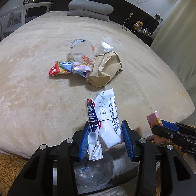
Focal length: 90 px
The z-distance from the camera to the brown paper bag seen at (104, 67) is 21.6 centimetres.
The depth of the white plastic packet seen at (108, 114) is 10.5 centimetres.
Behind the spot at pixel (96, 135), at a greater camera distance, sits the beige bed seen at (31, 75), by 10.0 centimetres.
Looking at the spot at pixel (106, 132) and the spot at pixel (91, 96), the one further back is the spot at pixel (91, 96).
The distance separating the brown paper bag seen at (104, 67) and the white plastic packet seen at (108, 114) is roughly 14.4 centimetres.
